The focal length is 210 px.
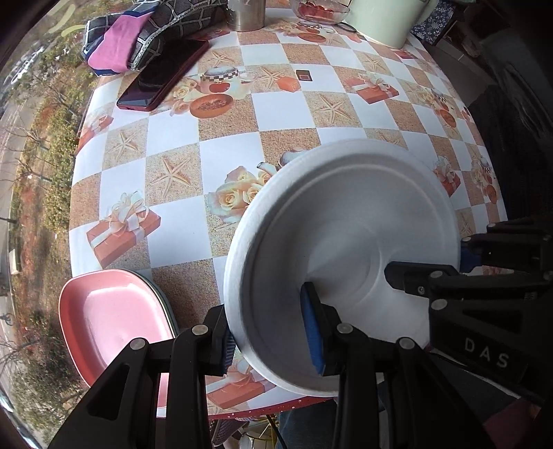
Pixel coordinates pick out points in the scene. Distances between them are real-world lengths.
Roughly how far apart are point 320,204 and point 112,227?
0.22 m

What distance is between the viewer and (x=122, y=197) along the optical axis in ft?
0.64

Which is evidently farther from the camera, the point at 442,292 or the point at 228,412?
the point at 228,412

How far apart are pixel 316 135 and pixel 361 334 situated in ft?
0.71

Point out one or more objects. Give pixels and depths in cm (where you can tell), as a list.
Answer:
- large pale pot [384, 17]
- white foam plate [345, 249]: 12.8 cm
- dark red phone [162, 79]: 20.8 cm
- metal cup [245, 13]
- table [227, 152]: 21.1 cm

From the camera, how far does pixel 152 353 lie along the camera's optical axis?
6.7cm

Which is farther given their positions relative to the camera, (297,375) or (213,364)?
(297,375)

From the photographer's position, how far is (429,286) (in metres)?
0.09

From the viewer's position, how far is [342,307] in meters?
0.13

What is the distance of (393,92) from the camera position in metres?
0.25

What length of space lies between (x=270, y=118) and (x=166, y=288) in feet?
0.71

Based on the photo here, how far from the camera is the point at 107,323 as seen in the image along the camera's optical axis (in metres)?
0.17

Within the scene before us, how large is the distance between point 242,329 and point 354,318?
0.08 metres

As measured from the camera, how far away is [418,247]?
115 millimetres

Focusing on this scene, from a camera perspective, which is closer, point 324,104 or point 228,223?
point 228,223

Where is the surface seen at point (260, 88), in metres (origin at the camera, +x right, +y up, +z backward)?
(-0.014, 0.189, -0.226)

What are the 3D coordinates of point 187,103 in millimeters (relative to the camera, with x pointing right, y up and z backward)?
(-105, 165, -216)

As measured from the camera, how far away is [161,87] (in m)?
0.21
